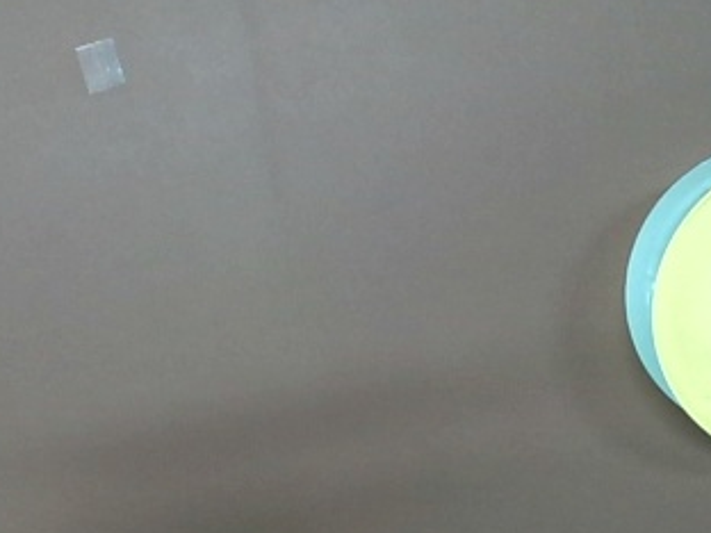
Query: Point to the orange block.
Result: No orange block visible.
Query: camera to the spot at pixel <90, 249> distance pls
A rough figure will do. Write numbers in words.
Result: Five hundred thirty-seven millimetres.
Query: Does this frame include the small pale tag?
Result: Yep.
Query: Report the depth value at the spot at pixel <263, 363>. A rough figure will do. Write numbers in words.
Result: Five hundred fifty-four millimetres.
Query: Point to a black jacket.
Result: Not visible.
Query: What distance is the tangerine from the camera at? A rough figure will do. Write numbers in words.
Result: No tangerine visible.
